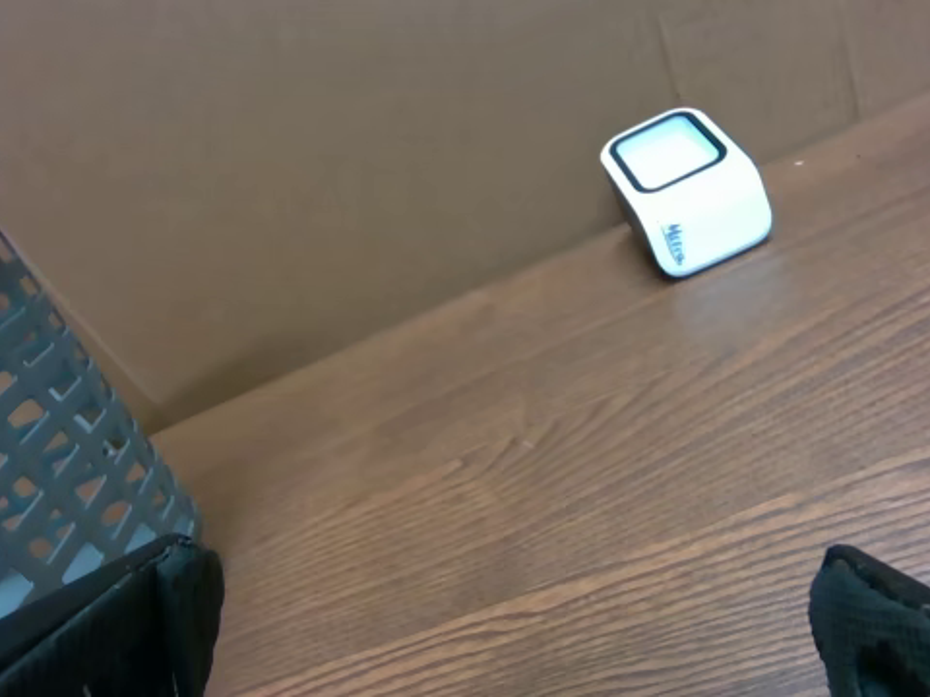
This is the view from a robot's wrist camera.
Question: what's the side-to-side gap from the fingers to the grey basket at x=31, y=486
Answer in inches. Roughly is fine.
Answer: left 9

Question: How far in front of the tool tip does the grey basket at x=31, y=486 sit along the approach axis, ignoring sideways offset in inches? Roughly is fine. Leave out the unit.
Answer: 7

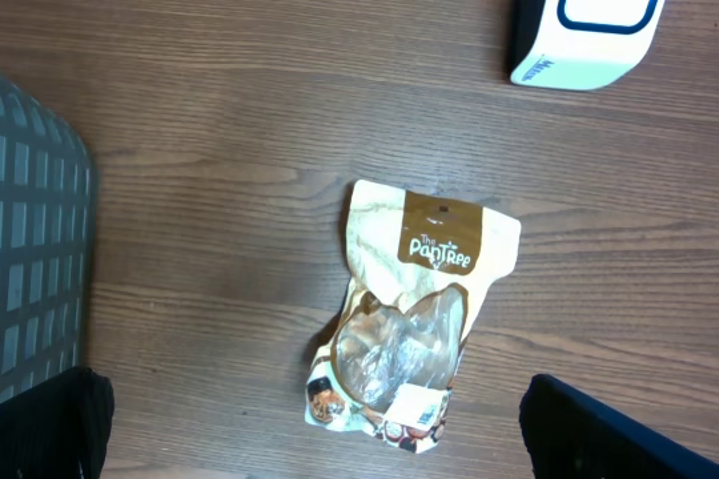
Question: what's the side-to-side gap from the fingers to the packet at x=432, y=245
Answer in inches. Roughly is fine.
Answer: right 4

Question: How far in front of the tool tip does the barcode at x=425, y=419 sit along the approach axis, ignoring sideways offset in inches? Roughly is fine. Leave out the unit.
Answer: 8

